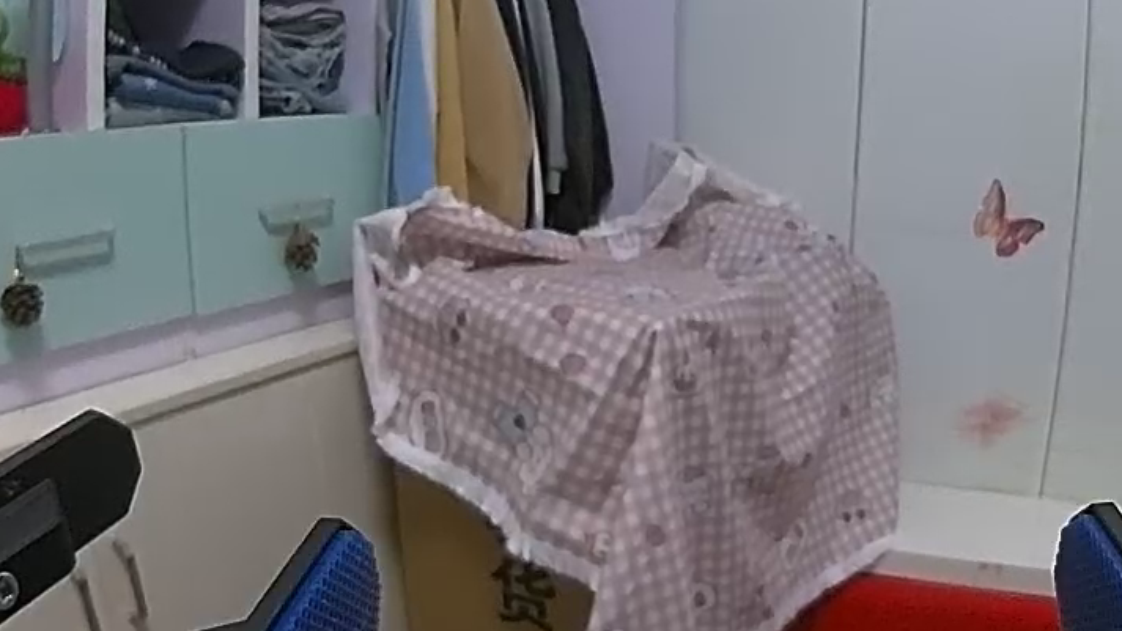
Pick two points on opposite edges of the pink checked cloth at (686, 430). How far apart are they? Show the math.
Actual size: about 71.9 cm
Edge pixels: (514, 228), (824, 593)
Size in the image = sqrt((824 - 514)^2 + (593 - 228)^2) = 479 px
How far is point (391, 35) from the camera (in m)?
1.389
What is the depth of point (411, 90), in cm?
137.9
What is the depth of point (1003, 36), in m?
1.597
